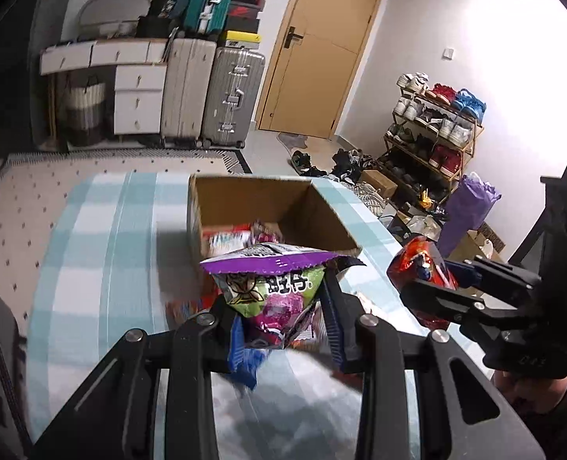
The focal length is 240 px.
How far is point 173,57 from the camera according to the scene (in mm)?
1313

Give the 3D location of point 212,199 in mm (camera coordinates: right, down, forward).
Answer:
(-130, -54, 427)

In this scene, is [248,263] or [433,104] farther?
[433,104]

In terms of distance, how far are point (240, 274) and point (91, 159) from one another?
198.7 cm

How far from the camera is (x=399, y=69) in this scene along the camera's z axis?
187.5 cm

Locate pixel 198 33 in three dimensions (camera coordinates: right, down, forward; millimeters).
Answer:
(-657, -1470, 1301)

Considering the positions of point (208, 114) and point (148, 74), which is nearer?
point (148, 74)

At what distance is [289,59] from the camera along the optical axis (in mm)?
2033

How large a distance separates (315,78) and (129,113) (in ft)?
6.255

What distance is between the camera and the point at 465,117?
1.276 metres

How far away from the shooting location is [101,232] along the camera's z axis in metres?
0.369

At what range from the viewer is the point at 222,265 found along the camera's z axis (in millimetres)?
91

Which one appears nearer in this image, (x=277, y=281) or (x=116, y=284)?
(x=277, y=281)

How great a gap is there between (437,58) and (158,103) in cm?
248.9

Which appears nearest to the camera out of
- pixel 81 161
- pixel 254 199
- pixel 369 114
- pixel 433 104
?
pixel 254 199

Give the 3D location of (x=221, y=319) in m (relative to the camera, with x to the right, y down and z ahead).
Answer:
(-0.022, 0.032, 0.081)

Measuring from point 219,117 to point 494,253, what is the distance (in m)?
2.365

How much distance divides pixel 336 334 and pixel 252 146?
229.5 centimetres

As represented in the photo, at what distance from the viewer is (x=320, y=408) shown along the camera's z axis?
0.266 meters

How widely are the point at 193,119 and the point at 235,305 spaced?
6.649 feet

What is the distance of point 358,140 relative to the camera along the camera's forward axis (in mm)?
2551

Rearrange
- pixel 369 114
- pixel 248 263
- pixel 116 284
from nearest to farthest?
pixel 248 263 < pixel 116 284 < pixel 369 114

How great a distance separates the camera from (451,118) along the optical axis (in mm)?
1460
